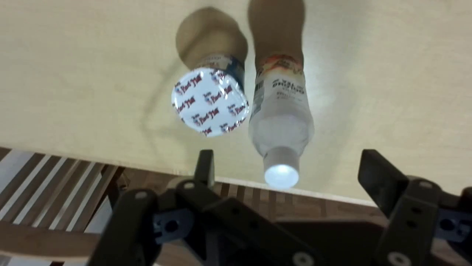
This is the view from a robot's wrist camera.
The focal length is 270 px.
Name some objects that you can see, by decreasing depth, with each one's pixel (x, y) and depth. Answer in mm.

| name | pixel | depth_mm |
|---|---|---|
| wooden slatted chair | [48, 206] | 692 |
| foil-lidded cup | [210, 99] | 334 |
| clear plastic bottle | [281, 126] | 248 |

